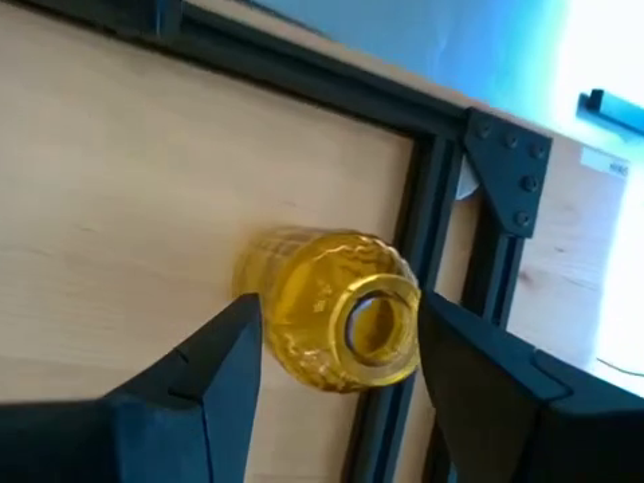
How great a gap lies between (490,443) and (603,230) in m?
0.303

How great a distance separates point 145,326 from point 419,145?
177 mm

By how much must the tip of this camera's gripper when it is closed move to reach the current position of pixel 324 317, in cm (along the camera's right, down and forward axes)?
(-0.4, 0.5, 2.9)

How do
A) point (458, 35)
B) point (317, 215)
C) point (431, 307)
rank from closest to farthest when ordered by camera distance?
point (431, 307) → point (317, 215) → point (458, 35)

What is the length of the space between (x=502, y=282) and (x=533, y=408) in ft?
0.728

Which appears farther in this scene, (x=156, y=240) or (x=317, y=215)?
(x=317, y=215)

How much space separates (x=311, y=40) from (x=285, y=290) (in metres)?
0.142

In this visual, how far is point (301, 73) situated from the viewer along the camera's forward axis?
21.9 centimetres

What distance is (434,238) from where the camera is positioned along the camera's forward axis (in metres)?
0.246

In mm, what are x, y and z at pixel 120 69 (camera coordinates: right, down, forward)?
(-92, -78, 192)

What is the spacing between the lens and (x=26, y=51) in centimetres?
17.8

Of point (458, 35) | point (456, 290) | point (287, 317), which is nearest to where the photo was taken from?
point (287, 317)

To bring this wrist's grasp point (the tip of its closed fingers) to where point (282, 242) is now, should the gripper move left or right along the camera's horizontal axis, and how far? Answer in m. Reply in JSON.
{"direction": "left", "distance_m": 0.022}

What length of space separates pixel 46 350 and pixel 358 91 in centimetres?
19.7

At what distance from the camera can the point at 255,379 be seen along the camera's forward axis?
0.088 metres

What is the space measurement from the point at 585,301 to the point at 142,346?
0.294 metres

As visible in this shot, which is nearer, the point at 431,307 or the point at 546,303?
the point at 431,307

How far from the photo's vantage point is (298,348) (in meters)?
0.143

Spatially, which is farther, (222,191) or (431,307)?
(222,191)

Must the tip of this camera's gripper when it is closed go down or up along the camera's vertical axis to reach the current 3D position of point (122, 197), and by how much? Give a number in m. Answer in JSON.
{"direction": "up", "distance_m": 0.039}

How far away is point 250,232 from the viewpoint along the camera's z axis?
0.714ft

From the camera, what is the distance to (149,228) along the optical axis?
7.87 inches

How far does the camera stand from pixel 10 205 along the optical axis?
0.586 feet

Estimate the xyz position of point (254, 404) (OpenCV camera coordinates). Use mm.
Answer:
(-14, 34, 89)

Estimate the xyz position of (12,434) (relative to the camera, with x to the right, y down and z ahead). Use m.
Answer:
(-0.025, 0.016, 0.033)

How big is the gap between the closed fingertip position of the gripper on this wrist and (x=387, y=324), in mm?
38

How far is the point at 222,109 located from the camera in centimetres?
20.9
